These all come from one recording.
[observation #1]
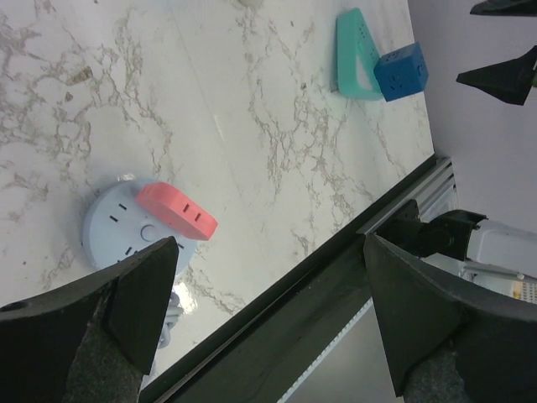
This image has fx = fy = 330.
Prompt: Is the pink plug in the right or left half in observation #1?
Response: left

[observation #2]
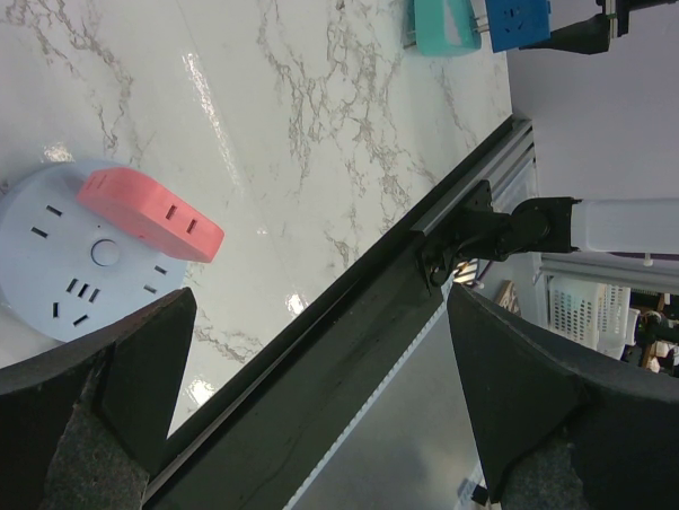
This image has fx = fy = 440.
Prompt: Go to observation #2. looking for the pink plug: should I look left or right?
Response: left

